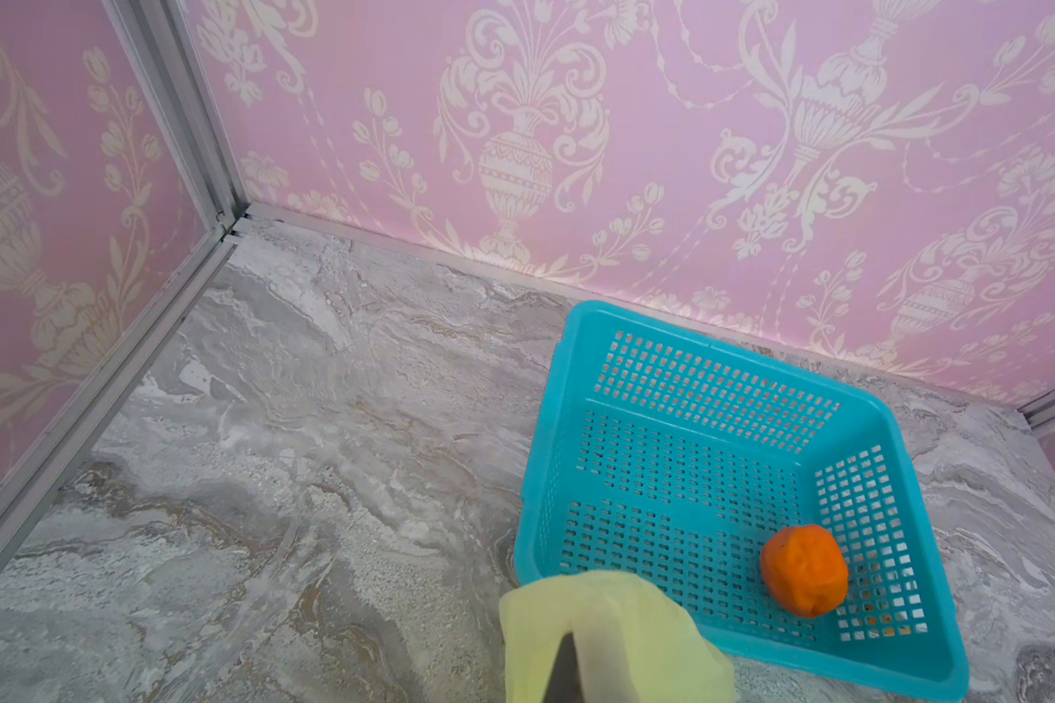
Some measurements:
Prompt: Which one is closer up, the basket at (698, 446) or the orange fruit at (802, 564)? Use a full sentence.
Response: Of the basket at (698, 446) and the orange fruit at (802, 564), the lower depth value goes to the orange fruit.

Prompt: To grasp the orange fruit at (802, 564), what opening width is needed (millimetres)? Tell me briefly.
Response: The orange fruit at (802, 564) is approximately 69 millimetres in width.

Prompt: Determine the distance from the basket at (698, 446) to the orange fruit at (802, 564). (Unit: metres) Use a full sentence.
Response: The real-world distance between the basket at (698, 446) and the orange fruit at (802, 564) is approximately 0.154 metres.

